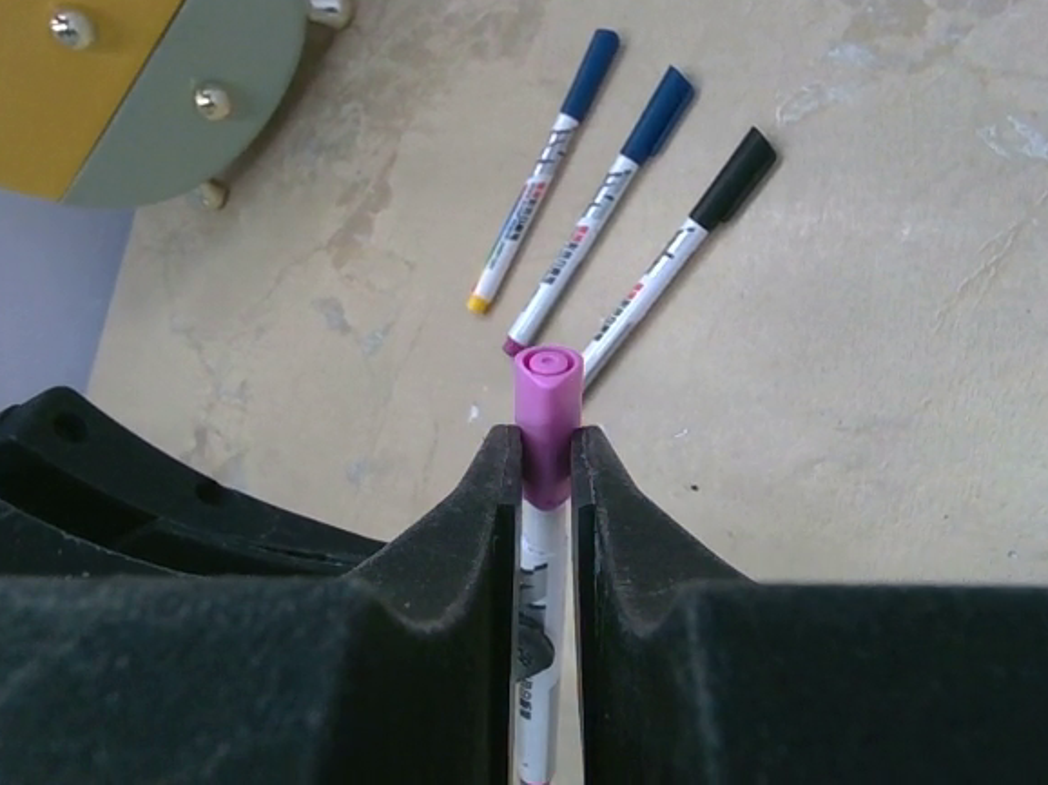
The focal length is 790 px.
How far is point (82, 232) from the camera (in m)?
0.627
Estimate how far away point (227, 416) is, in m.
0.489
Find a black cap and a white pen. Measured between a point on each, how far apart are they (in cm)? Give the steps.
Black cap: at (753, 160), depth: about 29.6 cm
White pen: at (673, 95), depth: about 32.4 cm
Difference across the image: about 4.3 cm
Depth difference = 32.4 - 29.6 = 2.8 cm
Distance = sqrt(difference across the image^2 + depth difference^2) = sqrt(4.3^2 + 2.8^2) = 5.1 cm
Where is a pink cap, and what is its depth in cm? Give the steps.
Position in the image: (550, 367)
Opposite edges: (548, 347), (548, 508)
Size in pixels = 508 - 347 = 161 px
True size: about 2.8 cm
Depth = focal length * true size / size in pixels = 790 * 2.8 / 161 = 13.7 cm
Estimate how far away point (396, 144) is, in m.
0.440
